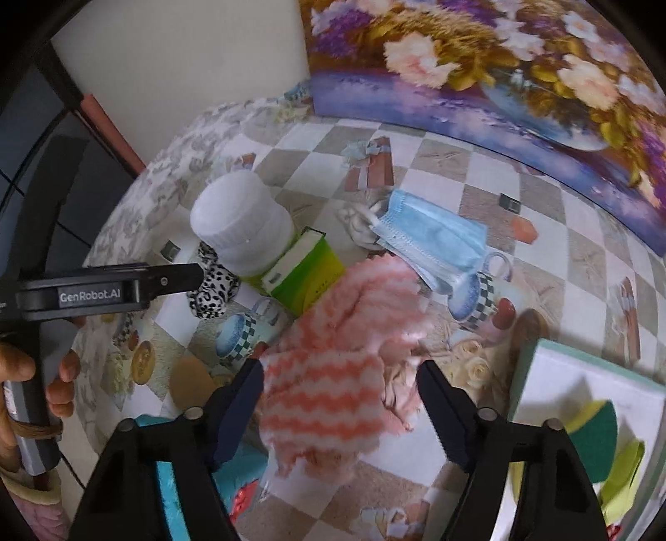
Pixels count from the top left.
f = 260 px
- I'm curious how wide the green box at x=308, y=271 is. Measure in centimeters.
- Close to 4.6cm.
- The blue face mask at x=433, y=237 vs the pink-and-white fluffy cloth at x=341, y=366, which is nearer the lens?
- Looks like the pink-and-white fluffy cloth.
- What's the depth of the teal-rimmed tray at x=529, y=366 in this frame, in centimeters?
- Depth: 12.7cm.
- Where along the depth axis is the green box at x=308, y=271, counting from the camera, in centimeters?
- Its depth is about 15.4cm.
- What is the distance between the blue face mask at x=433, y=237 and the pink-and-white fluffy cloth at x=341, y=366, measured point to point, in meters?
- It's about 0.118m.
